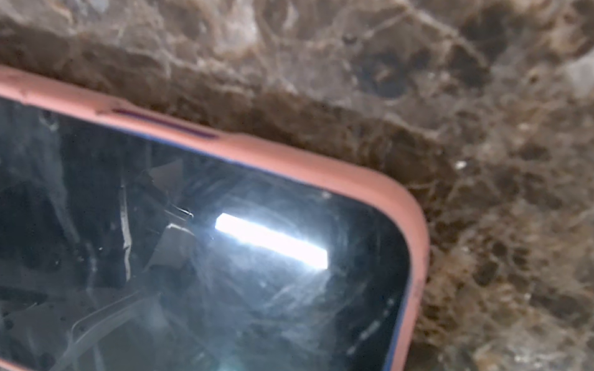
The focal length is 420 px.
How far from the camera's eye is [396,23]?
0.231 feet

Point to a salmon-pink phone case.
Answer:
(274, 150)

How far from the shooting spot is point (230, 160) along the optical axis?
0.251ft

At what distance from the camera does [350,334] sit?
0.259ft

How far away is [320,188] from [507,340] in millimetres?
50

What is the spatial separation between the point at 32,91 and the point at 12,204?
2.5 cm

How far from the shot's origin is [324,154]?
8.2cm

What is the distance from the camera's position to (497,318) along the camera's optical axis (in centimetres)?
7.9

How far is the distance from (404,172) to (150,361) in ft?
0.233

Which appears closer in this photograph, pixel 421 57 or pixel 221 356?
pixel 421 57

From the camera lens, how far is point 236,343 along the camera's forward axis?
8.9 cm

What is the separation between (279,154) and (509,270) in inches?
1.91

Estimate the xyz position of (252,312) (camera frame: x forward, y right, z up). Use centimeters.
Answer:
(8.5, -0.9, -2.4)

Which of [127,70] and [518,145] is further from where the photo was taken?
[127,70]

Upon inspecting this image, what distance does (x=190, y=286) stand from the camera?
0.088 metres

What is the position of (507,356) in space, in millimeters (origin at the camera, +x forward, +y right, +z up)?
(81, 44, -34)

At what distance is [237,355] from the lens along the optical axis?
9.0 cm
